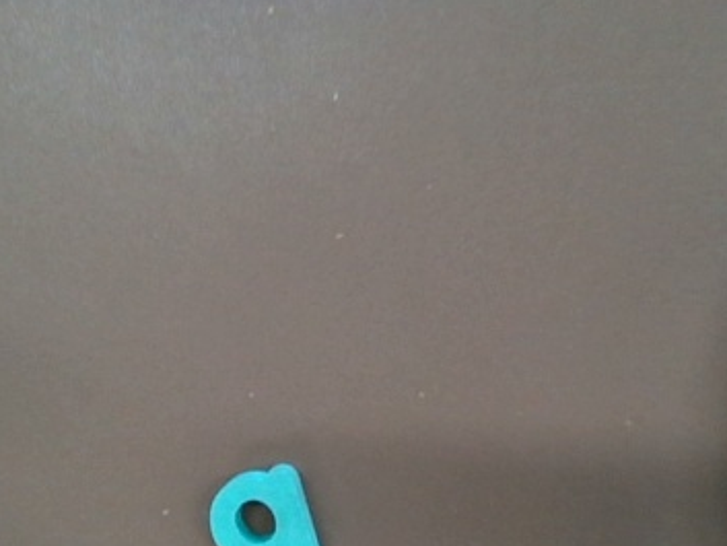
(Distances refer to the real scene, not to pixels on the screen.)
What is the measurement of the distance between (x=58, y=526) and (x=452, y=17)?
167 millimetres

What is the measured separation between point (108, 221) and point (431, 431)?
0.099m

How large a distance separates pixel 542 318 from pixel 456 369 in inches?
0.99

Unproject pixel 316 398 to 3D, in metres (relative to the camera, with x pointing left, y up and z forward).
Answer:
(0.012, -0.033, 0.204)

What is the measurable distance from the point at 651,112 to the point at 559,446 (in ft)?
0.281

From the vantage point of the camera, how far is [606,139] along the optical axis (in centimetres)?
20.1

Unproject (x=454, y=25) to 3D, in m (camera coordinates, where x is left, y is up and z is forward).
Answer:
(-0.022, 0.060, 0.202)

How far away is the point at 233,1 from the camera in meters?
0.204

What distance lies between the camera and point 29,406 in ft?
0.681

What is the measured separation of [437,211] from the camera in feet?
0.665

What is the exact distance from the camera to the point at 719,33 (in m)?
0.199

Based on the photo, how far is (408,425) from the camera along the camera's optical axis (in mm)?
204

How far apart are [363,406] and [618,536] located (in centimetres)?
7.4

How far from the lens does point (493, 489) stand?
0.665 ft

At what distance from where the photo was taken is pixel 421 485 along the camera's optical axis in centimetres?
20.4

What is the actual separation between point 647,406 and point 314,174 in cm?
10.3

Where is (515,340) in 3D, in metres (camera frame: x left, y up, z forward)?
(-0.039, -0.017, 0.202)

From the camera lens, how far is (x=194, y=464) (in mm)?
206
